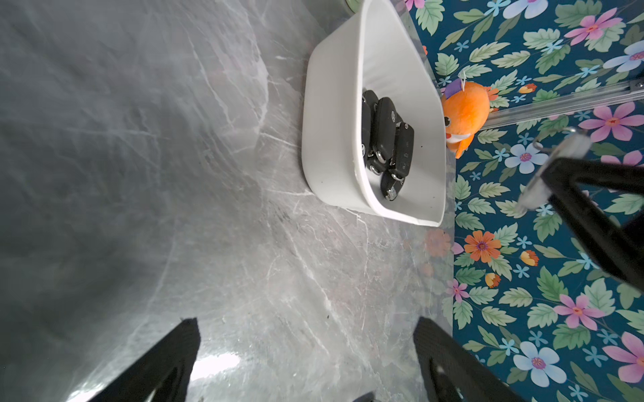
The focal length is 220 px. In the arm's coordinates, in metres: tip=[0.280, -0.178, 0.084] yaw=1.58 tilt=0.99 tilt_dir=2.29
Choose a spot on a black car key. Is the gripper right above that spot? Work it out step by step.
Black car key: pixel (401, 161)
Spot straight below the gripper: (226, 296)
Offset right in the picture ~ 0.207 m
Offset up in the picture ~ 0.118 m
Picture right, in the arm's axes = (cos(yaw), sin(yaw)) = (cos(1.58), sin(1.58)) = (-0.009, 1.000)
Picture up, in the arm's axes = (-sin(yaw), cos(yaw)) = (-1.000, -0.009)
Move = offset right * picture right + offset up * picture up = 0.207 * (-0.009, 1.000) + 0.118 * (-1.000, -0.009) = (-0.120, 0.206) m
Goal = tip + move = (0.280, -0.178) + (-0.120, 0.206) = (0.160, 0.028) m
Distance to move = sqrt((-0.120)**2 + 0.206**2) = 0.238 m
Lined up (within 0.02 m)? 0.238 >= 0.02, so no
